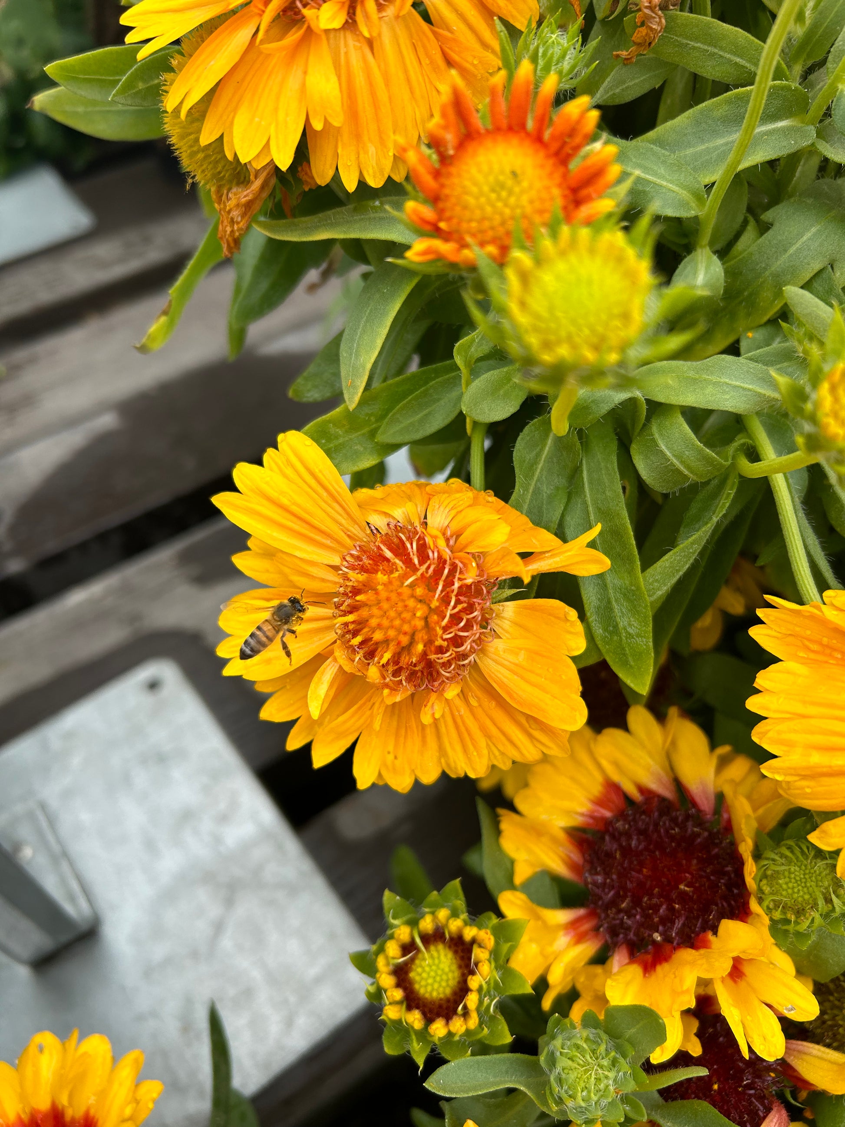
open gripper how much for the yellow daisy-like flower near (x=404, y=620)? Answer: 67 millimetres wide.
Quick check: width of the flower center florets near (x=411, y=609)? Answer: It's about 25 millimetres across.
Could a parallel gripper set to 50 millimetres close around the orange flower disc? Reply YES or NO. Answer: YES
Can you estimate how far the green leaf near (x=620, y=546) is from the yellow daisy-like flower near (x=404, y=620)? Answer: Around 36 millimetres.
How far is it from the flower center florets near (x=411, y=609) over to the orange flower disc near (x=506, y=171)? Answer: They're about 67 millimetres apart.
